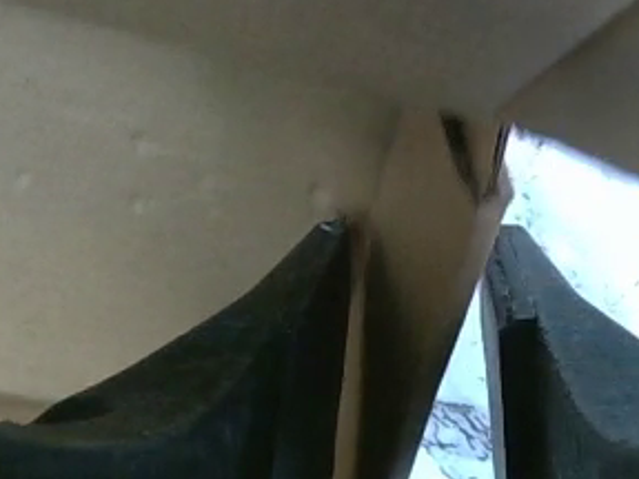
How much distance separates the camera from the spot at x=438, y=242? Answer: Approximately 11.6 cm
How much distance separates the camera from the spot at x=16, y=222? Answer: Approximately 15.8 cm
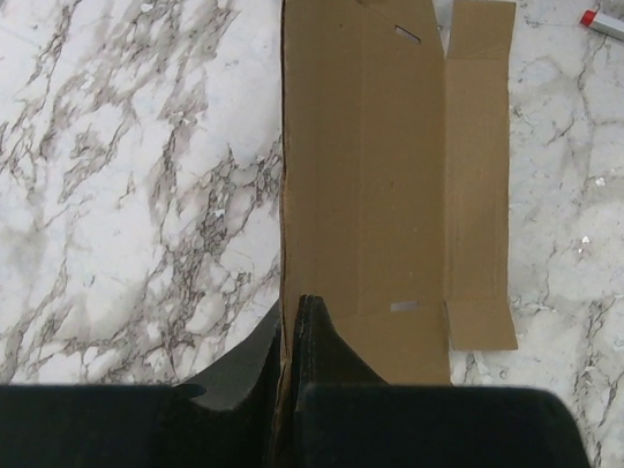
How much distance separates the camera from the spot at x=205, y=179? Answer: Approximately 38.1 cm
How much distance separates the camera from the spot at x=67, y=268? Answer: Approximately 39.5 cm
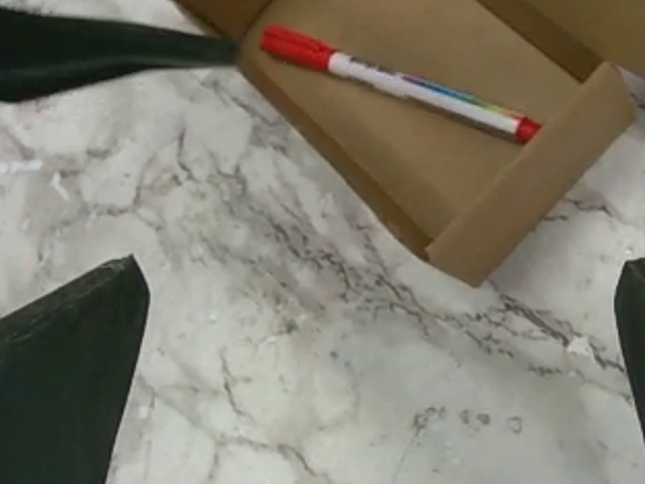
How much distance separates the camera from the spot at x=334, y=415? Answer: Approximately 33.1 cm
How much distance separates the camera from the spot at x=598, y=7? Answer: Approximately 23.9 cm
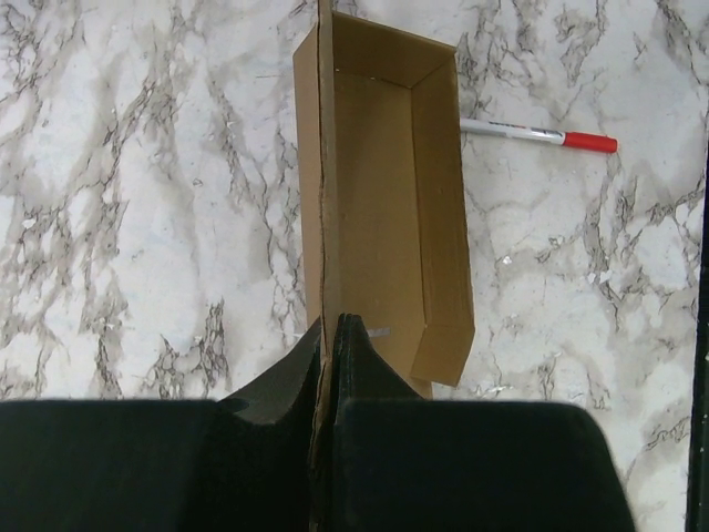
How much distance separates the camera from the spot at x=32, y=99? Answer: Approximately 38.5 cm
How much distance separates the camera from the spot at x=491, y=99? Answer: Approximately 36.4 cm
